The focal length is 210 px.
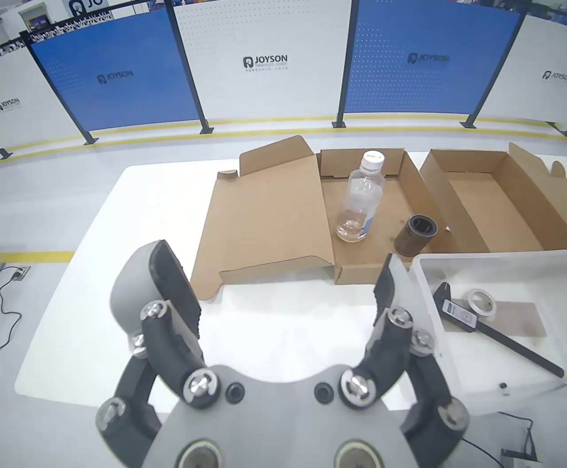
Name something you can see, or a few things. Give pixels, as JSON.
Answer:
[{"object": "brown card", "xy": [522, 316]}]

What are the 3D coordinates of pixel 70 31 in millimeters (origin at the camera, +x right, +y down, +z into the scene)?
(-1820, -1851, 1578)

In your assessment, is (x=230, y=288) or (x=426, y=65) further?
(x=426, y=65)

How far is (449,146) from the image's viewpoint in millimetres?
1956

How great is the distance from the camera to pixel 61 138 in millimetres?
2483

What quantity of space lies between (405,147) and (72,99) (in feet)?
11.48

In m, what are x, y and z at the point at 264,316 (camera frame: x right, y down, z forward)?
(-0.025, 0.126, 0.364)

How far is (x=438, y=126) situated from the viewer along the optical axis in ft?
7.08

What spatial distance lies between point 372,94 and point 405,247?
2.36 meters

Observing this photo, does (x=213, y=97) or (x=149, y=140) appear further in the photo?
(x=149, y=140)

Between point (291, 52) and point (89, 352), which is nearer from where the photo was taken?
point (89, 352)

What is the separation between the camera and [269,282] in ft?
1.31

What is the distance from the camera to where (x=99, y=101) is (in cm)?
211.3

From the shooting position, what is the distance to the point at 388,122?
222.8 centimetres

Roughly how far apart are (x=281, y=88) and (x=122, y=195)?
6.904 feet

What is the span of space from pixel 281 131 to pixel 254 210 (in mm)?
2060

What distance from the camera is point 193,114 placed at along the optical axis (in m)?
2.26

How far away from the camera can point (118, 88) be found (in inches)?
79.51
